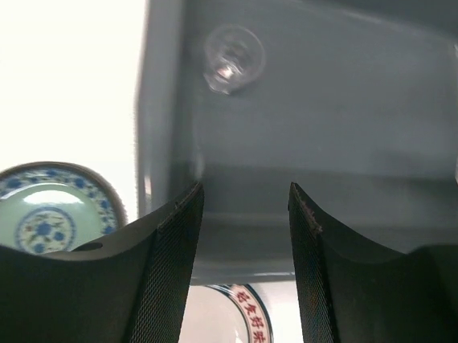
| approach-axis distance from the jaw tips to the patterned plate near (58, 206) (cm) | 8.1 |
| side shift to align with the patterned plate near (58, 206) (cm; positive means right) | -20.4 |
